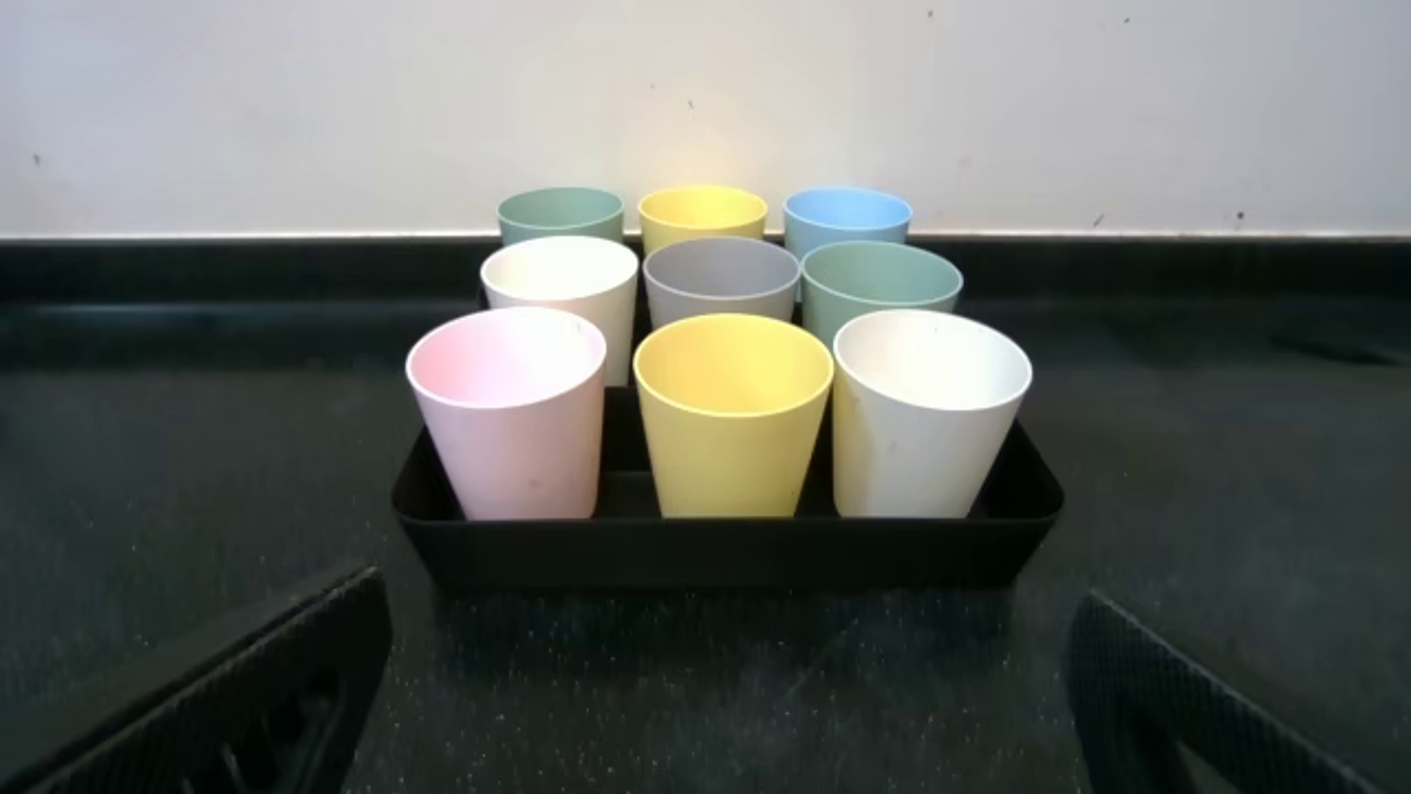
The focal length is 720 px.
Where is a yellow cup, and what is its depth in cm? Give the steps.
Position in the image: (733, 371)
Edges: (733, 314), (733, 514)
Span in the image = 514 - 314 = 200 px
True span ≈ 8.0 cm
Depth = focal length · true span / span in the image = 720 · 8.0 / 200 = 28.8 cm
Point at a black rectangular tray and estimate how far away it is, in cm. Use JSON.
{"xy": [625, 550], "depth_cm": 27.2}
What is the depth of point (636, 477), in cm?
34.8
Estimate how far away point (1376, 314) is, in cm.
50.8
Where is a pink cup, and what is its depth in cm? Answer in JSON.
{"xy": [508, 365], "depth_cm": 30.6}
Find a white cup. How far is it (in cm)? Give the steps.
Position in the image: (933, 371)
Edges: (932, 312), (932, 517)
Span in the image = 517 - 312 = 205 px
True span ≈ 8.5 cm
Depth = focal length · true span / span in the image = 720 · 8.5 / 205 = 29.9 cm
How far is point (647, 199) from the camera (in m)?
0.435
